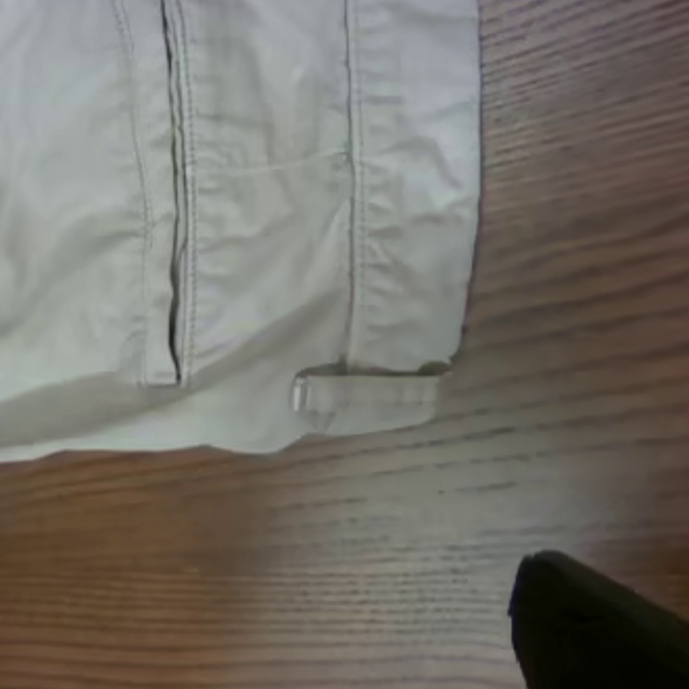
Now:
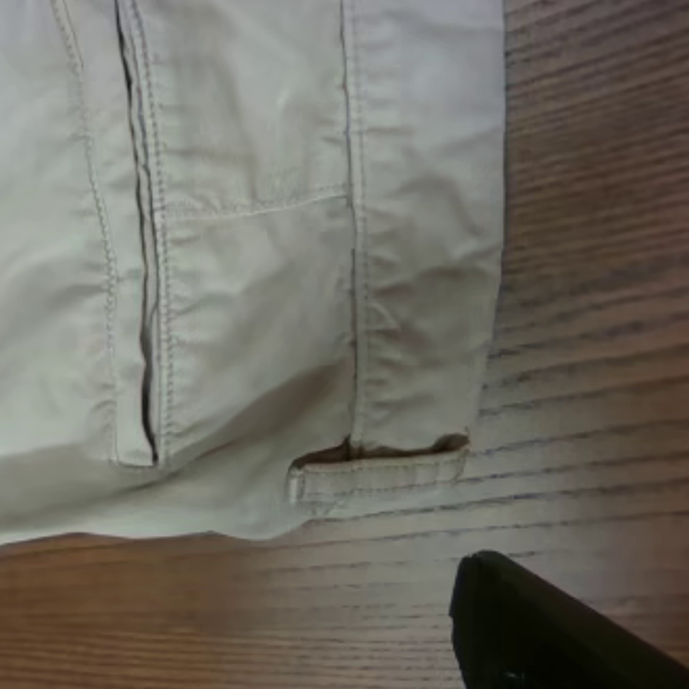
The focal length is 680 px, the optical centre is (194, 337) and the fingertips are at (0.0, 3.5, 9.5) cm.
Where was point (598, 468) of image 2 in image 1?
[566, 402]
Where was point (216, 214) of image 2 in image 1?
[238, 169]
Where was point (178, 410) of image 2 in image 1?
[199, 334]
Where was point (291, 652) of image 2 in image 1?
[294, 588]
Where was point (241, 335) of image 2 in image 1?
[256, 269]
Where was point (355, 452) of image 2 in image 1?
[350, 369]
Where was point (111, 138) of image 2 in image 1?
[153, 105]
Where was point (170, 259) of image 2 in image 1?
[197, 206]
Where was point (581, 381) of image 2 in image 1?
[548, 320]
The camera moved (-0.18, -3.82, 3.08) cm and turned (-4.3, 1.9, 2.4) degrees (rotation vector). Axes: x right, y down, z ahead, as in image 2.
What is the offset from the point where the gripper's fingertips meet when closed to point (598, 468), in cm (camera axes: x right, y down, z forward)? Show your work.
Match in image 1: (566, 402)
Lens distortion: small
With the camera's turn undone = (566, 402) rotated by (4.3, -1.9, -2.4) degrees = (537, 335)
Shift in y = 335 - 468 = -133 px
Pixels from centre = 335 - 337 = -2 px
Depth = (focal length · move down - pixels from centre · move ahead) / shift = (680 · (-3.82) - (-2) · 3.08) / (-133) = (-2597.6 - (-6.16)) / (-133) = -2591.44 / (-133) = 19.5 cm
Right of the camera = (x - centre x) · depth / focal length = (598 - 194) · 19.5 / 680 = 11.6 cm
Down from the camera = (y - centre y) · depth / focal length = (468 - 337) · 19.5 / 680 = 3.8 cm
From the fingertips = (right, down, depth) - fingertips = (11.6, 3.8, 19.5) - (0.0, 3.5, 9.5) = (11.6, 0.3, 10.0) cm
Between the fingers? no
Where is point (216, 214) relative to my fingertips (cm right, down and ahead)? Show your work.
Match in image 1: (238, 169)
Lens distortion: small
With the camera's turn undone = (238, 169) rotated by (4.3, -1.9, -2.4) degrees = (208, 113)
Shift in y = 113 - 214 = -101 px
Pixels from centre = 113 - 337 = -224 px
Depth = (focal length · move down - pixels from centre · move ahead) / shift = (680 · (-3.82) - (-224) · 3.08) / (-101) = (-2597.6 - (-689.92)) / (-101) = -1907.68 / (-101) = 18.9 cm
Right of the camera = (x - centre x) · depth / focal length = (216 - 194) · 18.9 / 680 = 0.6 cm
Down from the camera = (y - centre y) · depth / focal length = (214 - 337) · 18.9 / 680 = -3.4 cm
From the fingertips = (right, down, depth) - fingertips = (0.6, -3.4, 18.9) - (0.0, 3.5, 9.5) = (0.6, -6.9, 9.4) cm
Between the fingers? no
